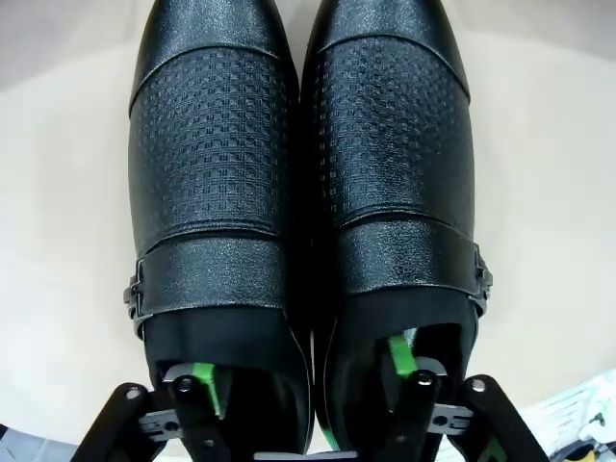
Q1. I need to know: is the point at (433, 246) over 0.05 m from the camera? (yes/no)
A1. Yes.

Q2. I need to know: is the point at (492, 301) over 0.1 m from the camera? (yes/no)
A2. Yes.

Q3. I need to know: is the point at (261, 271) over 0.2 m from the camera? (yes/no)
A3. No.

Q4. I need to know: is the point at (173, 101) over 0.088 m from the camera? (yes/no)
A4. Yes.

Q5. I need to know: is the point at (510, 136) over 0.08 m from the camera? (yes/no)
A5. Yes.

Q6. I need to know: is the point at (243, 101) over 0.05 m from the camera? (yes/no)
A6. Yes.

